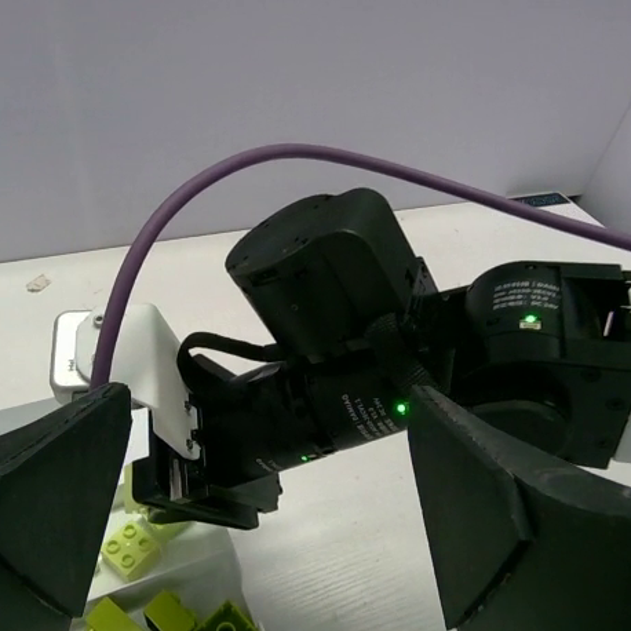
Figure out the distance from the fingertips to the shallow white divided plastic tray at (200, 568). In cm, please.
Answer:
It measures 31.4cm.
Figure out the distance from the fingertips to the lime green lego at (128, 551). In cm, please.
Answer:
It measures 30.8cm.
